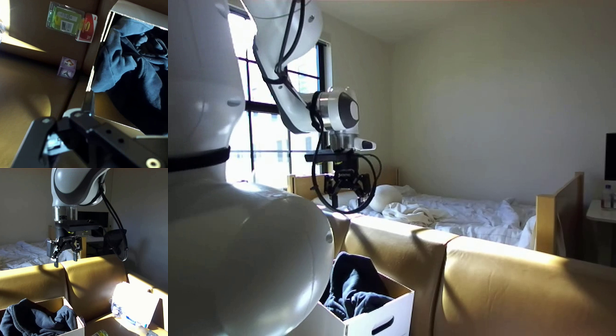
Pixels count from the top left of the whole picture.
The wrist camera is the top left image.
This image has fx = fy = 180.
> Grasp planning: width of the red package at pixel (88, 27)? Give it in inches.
2.0 in, roughly.
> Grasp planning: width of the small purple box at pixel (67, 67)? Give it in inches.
2.6 in, roughly.
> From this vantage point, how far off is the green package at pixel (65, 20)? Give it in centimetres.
It's roughly 66.4 cm from the lens.
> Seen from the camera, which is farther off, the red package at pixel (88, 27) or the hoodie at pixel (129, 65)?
I'd go with the red package.
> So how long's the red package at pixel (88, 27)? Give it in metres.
Roughly 0.112 m at its longest.
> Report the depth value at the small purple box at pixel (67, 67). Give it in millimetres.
Its depth is about 733 mm.
